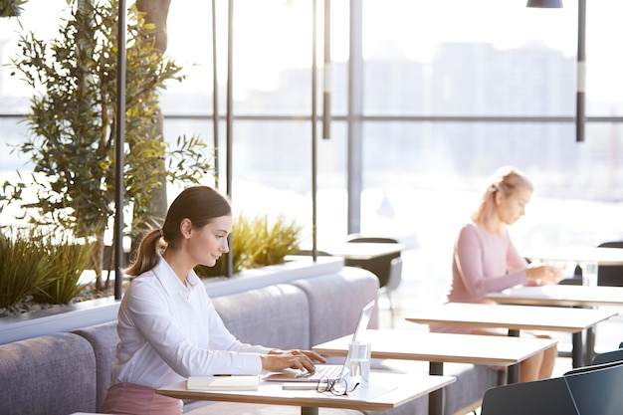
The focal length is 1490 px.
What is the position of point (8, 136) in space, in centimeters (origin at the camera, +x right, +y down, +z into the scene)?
(-266, -62, 1309)

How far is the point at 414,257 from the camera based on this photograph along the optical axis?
14.2 m

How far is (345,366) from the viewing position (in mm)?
4421

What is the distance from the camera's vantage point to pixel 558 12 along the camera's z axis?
13576 mm

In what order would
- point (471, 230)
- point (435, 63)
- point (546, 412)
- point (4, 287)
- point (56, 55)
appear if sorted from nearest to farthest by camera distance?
point (546, 412)
point (4, 287)
point (56, 55)
point (471, 230)
point (435, 63)

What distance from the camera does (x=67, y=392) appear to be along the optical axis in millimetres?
5091

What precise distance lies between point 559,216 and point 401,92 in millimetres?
1889

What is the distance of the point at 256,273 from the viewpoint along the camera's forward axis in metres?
7.76

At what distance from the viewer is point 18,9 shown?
6.16 metres

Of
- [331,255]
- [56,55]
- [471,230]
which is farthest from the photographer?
[331,255]

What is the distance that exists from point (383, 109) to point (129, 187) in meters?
7.31

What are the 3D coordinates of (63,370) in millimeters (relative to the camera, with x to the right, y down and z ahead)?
(-843, 554, 5065)

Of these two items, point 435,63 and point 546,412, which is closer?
point 546,412

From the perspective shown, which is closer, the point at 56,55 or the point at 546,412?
the point at 546,412

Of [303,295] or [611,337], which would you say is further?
[611,337]

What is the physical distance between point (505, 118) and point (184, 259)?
359 inches

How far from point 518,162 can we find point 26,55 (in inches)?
305

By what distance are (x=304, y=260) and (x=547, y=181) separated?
544 cm

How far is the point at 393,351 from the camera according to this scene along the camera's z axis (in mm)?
5343

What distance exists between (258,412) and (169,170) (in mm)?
1928

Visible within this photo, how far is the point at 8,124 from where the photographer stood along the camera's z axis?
12.6m

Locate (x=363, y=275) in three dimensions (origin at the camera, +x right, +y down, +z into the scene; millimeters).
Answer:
(309, 400, 8821)

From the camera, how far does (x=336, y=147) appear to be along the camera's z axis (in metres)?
14.2
